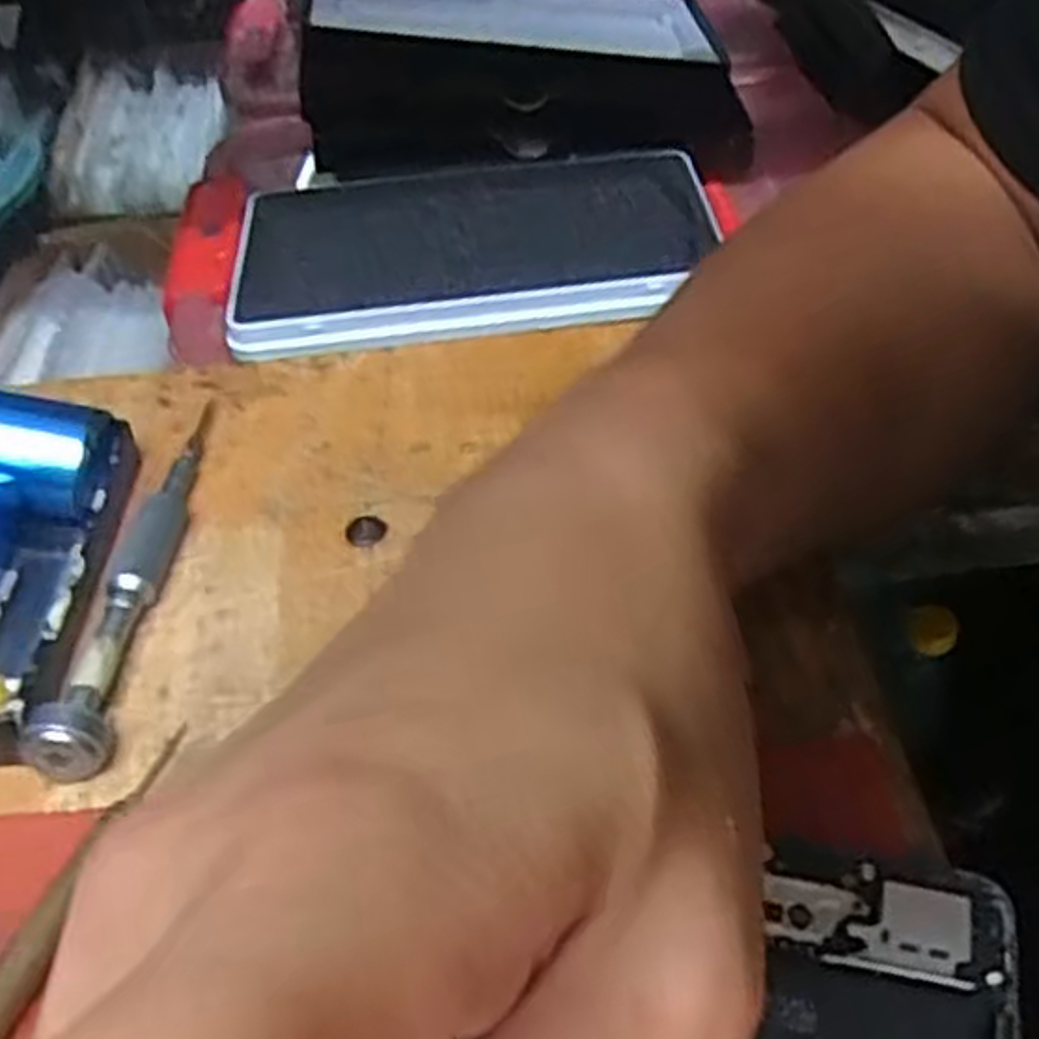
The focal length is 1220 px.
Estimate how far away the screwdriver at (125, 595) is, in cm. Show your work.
Edges: (216, 404), (26, 764)
Physical size parallel to the image plane ≈ 10.2 cm
Apparent size = √((216 - 26)² + (764 - 404)²) = 407 px
Depth = focal length × physical size / apparent size = 1220 × 10.2 / 407 = 30.6 cm
